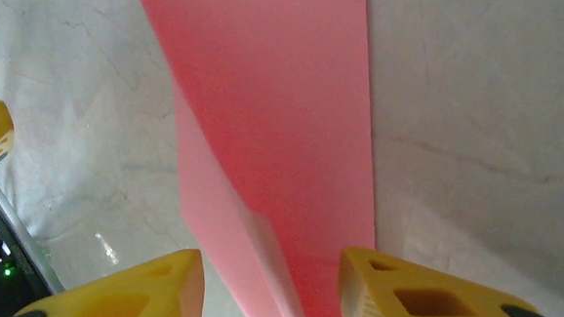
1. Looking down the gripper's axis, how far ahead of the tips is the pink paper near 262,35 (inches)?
2.6 inches
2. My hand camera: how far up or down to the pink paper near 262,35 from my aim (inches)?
1.6 inches up
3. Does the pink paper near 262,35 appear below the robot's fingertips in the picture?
no
